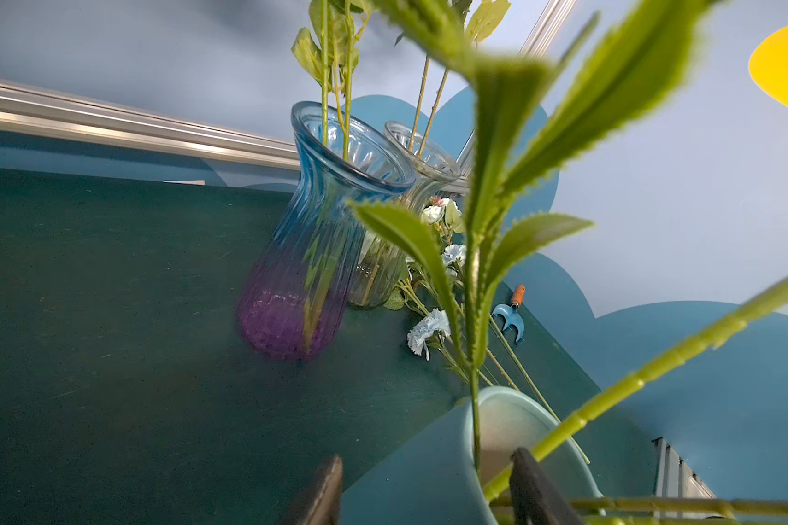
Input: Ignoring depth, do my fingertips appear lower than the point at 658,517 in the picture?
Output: no
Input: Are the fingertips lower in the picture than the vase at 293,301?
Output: yes
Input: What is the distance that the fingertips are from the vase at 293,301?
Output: 22.3 centimeters
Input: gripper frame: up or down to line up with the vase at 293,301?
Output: down
